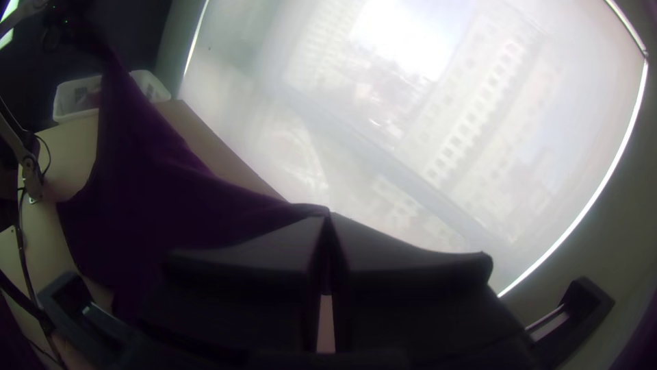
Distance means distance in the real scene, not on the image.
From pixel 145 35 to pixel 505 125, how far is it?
2089 mm

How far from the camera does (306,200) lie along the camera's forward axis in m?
0.925

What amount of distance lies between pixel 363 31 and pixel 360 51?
0.068m

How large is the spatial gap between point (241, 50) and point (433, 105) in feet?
2.658

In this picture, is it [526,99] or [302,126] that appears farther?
[302,126]

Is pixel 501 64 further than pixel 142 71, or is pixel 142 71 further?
pixel 142 71

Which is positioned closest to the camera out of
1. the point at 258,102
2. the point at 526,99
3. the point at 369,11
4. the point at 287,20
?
the point at 526,99

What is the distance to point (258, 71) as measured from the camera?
0.892 meters

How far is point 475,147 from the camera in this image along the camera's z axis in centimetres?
59.2

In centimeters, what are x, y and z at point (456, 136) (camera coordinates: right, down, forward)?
(37.3, -6.2, 61.4)

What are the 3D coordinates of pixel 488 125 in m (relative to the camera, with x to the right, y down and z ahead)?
(0.459, -0.090, 0.558)

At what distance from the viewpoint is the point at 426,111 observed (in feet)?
2.109

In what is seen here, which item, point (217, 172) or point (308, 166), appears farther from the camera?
point (308, 166)

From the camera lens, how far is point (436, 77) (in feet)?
1.976

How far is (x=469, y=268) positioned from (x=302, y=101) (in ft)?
2.750

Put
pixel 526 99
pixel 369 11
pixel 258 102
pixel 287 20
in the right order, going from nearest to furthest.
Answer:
pixel 526 99 → pixel 369 11 → pixel 287 20 → pixel 258 102

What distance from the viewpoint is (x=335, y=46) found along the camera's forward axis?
72.7 centimetres

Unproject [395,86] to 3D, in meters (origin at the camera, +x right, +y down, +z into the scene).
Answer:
(0.200, -0.213, 0.670)

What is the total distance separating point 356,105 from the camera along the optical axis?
745 millimetres

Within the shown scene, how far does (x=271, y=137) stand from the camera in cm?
93.5

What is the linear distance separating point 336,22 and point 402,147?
47.0 centimetres

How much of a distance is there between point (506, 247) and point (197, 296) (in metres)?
0.873

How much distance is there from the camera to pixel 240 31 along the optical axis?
34.95 inches
